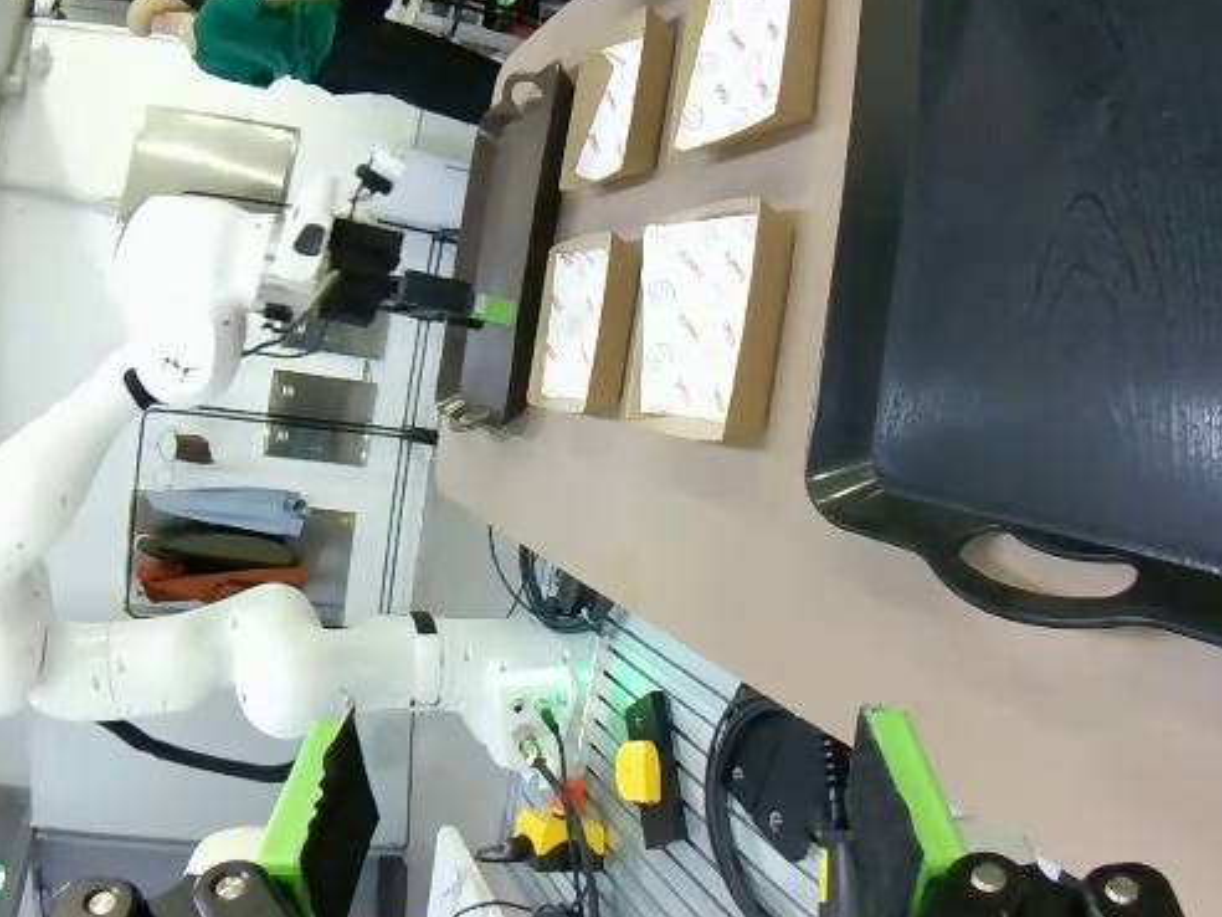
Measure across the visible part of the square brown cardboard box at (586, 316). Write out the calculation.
Physical size ≈ 14.8 cm
Endpoints: (572, 411), (599, 234)
Size in pixels = √((599 − 572)² + (411 − 234)²) = 179 px
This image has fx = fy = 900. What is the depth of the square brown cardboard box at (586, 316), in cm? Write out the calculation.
Depth = focal length × physical size / size in pixels = 900 × 14.8 / 179 = 74.4 cm
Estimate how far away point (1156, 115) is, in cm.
28.2
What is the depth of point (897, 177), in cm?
41.7
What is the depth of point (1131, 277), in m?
0.295
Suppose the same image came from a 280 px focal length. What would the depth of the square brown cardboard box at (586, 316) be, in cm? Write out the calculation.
Depth = focal length × physical size / size in pixels = 280 × 14.8 / 179 = 23.2 cm
